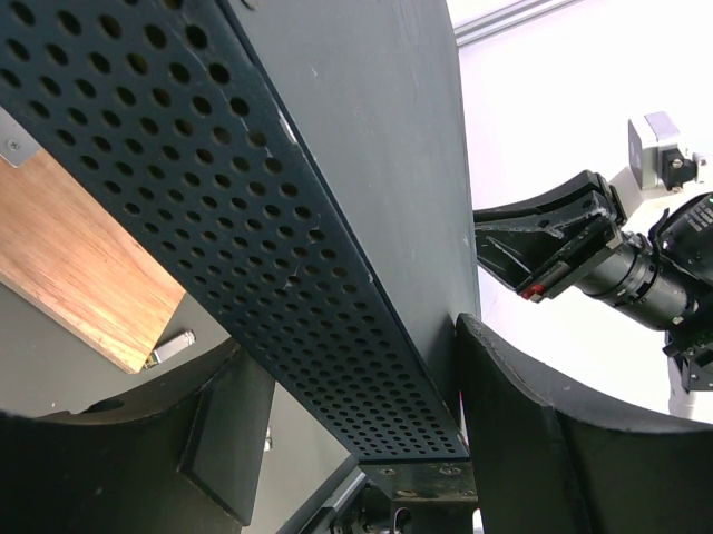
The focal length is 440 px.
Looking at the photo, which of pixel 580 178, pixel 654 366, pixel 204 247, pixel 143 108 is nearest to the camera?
pixel 143 108

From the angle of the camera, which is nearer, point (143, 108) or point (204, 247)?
point (143, 108)

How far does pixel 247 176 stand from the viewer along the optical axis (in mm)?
70

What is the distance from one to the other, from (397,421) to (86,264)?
1.045 feet

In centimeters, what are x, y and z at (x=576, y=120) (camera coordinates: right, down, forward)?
(39.8, -27.3, 80.1)

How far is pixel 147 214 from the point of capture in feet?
0.258

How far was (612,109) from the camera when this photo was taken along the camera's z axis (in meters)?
0.780

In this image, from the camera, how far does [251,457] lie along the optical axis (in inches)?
4.50

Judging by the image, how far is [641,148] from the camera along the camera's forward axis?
289 mm

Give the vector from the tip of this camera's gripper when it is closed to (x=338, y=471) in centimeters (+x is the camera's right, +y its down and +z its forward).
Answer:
(-3.7, 28.3, 49.2)

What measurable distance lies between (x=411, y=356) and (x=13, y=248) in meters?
0.325

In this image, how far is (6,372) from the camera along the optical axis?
29.2 centimetres

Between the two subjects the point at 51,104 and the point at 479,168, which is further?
the point at 479,168

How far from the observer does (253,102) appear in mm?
61

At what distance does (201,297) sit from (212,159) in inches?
1.49

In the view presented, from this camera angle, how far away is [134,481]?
0.197 feet

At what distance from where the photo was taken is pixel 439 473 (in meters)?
0.155

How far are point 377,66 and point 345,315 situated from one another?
0.067m

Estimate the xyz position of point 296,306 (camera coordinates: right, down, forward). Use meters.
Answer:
(-0.014, 0.008, 0.093)

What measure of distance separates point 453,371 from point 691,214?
305 millimetres

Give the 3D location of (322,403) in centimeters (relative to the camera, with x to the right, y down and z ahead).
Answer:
(-1.2, 4.0, 12.7)

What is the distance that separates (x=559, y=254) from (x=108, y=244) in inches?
14.54

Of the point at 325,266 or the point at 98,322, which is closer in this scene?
the point at 325,266

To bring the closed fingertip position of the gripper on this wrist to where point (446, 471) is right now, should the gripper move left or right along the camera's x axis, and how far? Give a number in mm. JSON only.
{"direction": "right", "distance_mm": 29}

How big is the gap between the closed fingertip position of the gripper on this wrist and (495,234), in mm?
237

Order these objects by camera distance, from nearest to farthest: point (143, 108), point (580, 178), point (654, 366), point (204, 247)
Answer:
point (143, 108) → point (204, 247) → point (580, 178) → point (654, 366)

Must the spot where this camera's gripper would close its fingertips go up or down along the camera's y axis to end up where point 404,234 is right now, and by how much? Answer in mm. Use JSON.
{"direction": "up", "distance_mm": 28}
